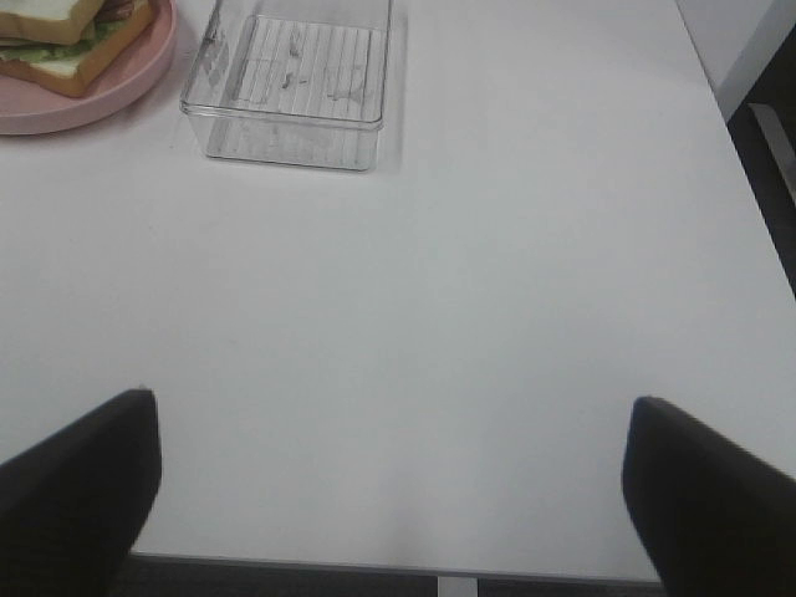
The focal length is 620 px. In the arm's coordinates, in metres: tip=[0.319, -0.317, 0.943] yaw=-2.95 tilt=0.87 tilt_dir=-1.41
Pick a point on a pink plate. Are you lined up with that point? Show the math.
Pink plate: at (31, 111)
Going straight down, the gripper lands at: (370, 548)
Error right in the picture ~ -0.244 m
Error up in the picture ~ 0.285 m
Picture right, in the arm's axes = (cos(yaw), sin(yaw)) = (cos(-2.95), sin(-2.95)) = (-0.982, -0.190)
Picture up, in the arm's axes = (-sin(yaw), cos(yaw)) = (0.190, -0.982)
Move = error right * picture right + error up * picture up = -0.244 * (-0.982, -0.190) + 0.285 * (0.190, -0.982) = (0.294, -0.234) m
Target = tip + move = (0.319, -0.317) + (0.294, -0.234) = (0.613, -0.551) m
Distance to move = sqrt(0.294**2 + (-0.234)**2) = 0.376 m
Lined up (within 0.02 m)? 0.376 >= 0.02, so no
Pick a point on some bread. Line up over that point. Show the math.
Bread: at (70, 75)
Going straight down, the gripper lands at: (370, 548)
Error right in the picture ~ -0.217 m
Error up in the picture ~ 0.306 m
Picture right, in the arm's axes = (cos(yaw), sin(yaw)) = (cos(-2.95), sin(-2.95)) = (-0.982, -0.190)
Picture up, in the arm's axes = (-sin(yaw), cos(yaw)) = (0.190, -0.982)
Move = error right * picture right + error up * picture up = -0.217 * (-0.982, -0.190) + 0.306 * (0.190, -0.982) = (0.271, -0.259) m
Target = tip + move = (0.319, -0.317) + (0.271, -0.259) = (0.590, -0.576) m
Distance to move = sqrt(0.271**2 + (-0.259)**2) = 0.375 m
Lined up before moving (within 0.02 m)? 0.375 >= 0.02, so no
